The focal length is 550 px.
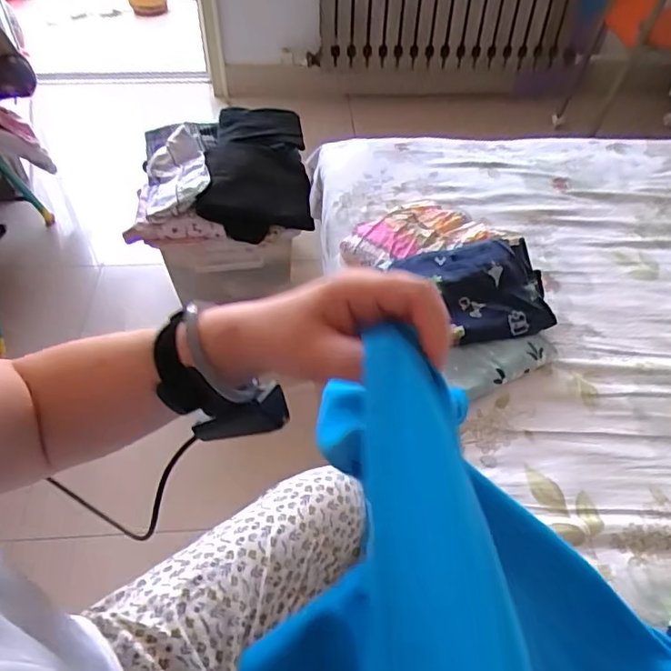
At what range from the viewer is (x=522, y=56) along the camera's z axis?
202.1cm

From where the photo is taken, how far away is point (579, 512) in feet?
2.005

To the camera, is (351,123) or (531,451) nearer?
(531,451)

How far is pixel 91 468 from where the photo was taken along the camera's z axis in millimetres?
715

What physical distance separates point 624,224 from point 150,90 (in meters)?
1.860

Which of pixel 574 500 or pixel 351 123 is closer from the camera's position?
pixel 574 500

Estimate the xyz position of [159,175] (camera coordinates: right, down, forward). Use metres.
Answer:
(-0.403, -0.366, 1.269)

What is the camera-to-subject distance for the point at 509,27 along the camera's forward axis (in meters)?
2.242

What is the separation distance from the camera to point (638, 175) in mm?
1063

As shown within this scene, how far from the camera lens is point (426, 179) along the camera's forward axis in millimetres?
1016

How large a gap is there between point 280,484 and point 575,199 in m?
0.757

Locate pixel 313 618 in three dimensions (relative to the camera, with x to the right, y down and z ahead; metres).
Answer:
(-0.010, 0.126, 0.246)

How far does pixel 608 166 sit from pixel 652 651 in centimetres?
90.5

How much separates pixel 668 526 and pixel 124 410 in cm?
57.8

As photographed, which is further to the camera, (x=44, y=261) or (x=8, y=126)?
(x=44, y=261)

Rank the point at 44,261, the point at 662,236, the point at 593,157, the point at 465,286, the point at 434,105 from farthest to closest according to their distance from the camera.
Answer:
the point at 434,105 > the point at 44,261 > the point at 593,157 > the point at 662,236 > the point at 465,286

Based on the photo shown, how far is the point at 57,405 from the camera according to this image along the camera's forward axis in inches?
14.97

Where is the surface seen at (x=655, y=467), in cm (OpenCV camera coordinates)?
(37.9, 15.6, 65.5)

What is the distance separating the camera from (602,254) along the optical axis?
2.999ft

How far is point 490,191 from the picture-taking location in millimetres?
1014

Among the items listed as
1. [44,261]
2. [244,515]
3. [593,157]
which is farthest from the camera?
[44,261]

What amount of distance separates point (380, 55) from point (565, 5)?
84.5cm

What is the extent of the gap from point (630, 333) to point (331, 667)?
728 millimetres
